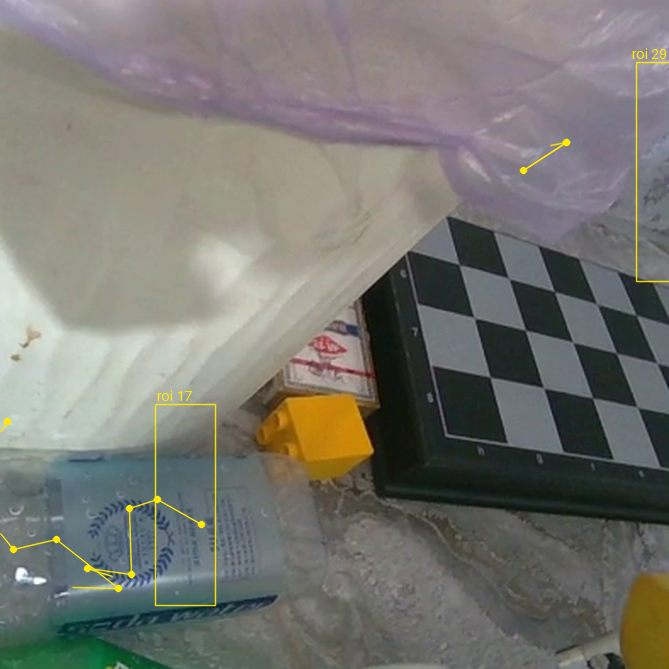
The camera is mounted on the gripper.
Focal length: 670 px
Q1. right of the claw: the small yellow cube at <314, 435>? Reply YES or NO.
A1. YES

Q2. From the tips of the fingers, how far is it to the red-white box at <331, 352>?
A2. approximately 26.3 cm

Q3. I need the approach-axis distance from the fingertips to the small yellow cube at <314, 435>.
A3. approximately 19.2 cm

